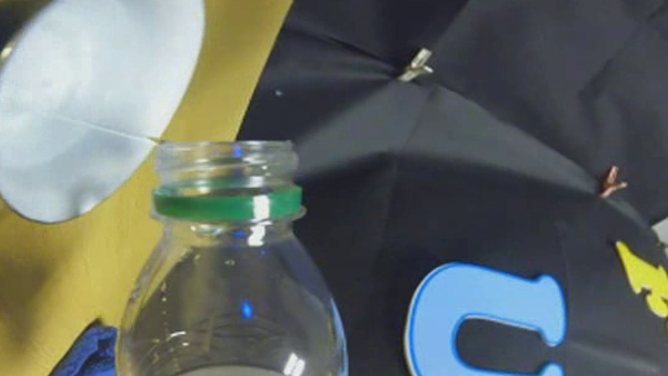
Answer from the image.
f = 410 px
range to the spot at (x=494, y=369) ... 49.3 cm.
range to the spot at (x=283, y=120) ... 66.2 cm.
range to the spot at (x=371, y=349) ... 46.8 cm.
